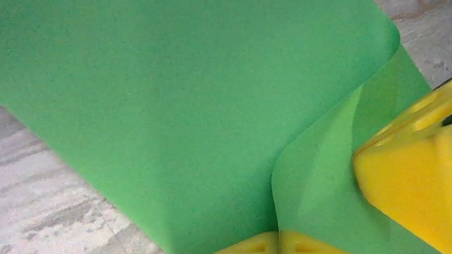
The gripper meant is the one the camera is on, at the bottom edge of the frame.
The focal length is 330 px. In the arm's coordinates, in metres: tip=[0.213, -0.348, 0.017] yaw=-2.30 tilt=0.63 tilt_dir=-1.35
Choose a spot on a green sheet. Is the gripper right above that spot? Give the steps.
Green sheet: pixel (320, 202)
Going straight down, the gripper lands at: (275, 249)
Error right in the image ~ 0.014 m
Error up in the image ~ 0.013 m
Image right, in the arm's axes = (cos(yaw), sin(yaw)) = (cos(-2.30), sin(-2.30)) = (-0.666, -0.746)
Image up, in the arm's axes = (-sin(yaw), cos(yaw)) = (0.746, -0.666)
Move = error right * image right + error up * image up = 0.014 * (-0.666, -0.746) + 0.013 * (0.746, -0.666) = (0.000, -0.019) m
Goal = tip + move = (0.213, -0.348) + (0.000, -0.019) = (0.213, -0.367) m
Distance to move = sqrt(0.000**2 + (-0.019)**2) = 0.019 m
Lined up (within 0.02 m)? 0.019 < 0.02, so yes
